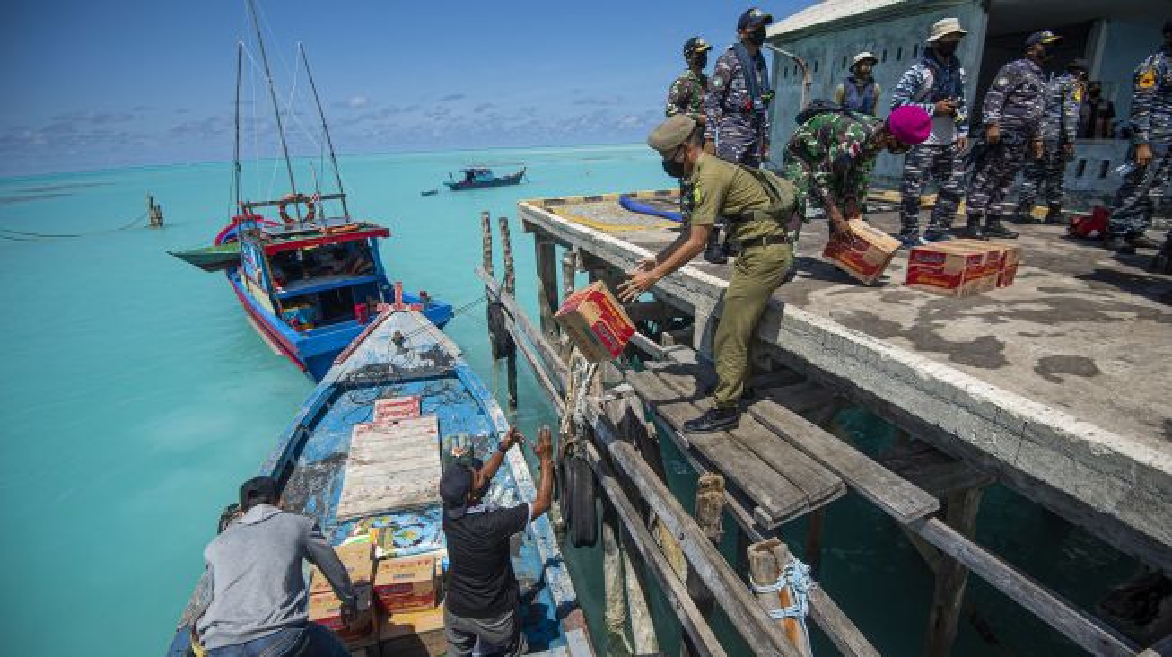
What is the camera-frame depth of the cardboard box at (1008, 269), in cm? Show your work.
Edges: (1013, 246), (1005, 287)
Physical size across the view: about 34.5 cm
Size in the image = sqrt((1013 - 1005)^2 + (287 - 246)^2) = 42 px
Focal length: about 540 px
Distance = focal length * physical size / size in the image = 540 * 34.5 / 42 = 443.6 cm
